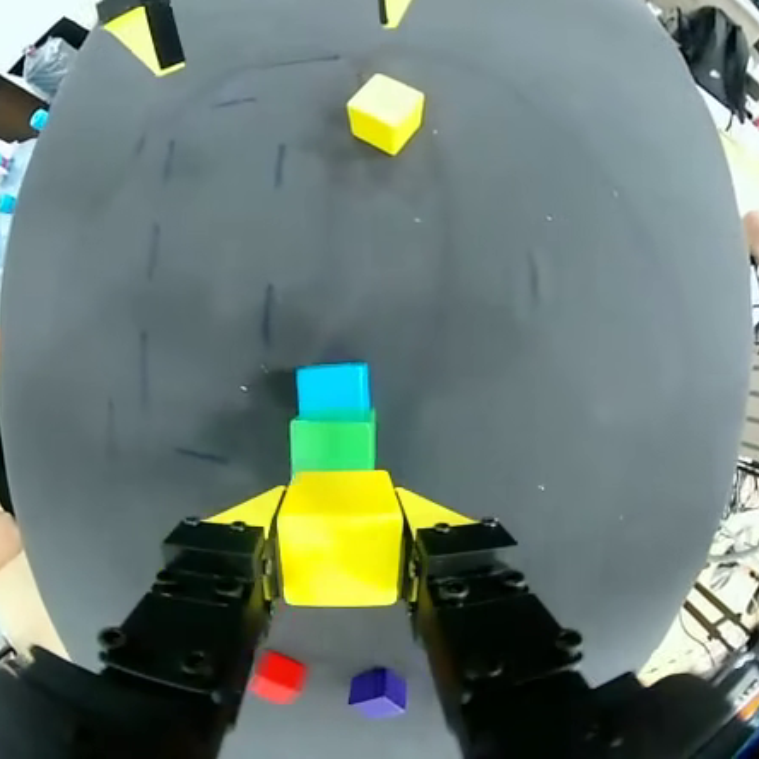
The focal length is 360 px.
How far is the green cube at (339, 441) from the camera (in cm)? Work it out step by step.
Physical span ≈ 3.1 cm
Edge pixels: (291, 445), (375, 439)
Span in pixels = sqrt((375 - 291)^2 + (445 - 439)^2) = 84 px
Distance = focal length * physical span / span in pixels = 360 * 3.1 / 84 = 13.3 cm
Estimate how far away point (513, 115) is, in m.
0.17
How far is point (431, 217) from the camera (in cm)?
18.0
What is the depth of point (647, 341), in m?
0.16
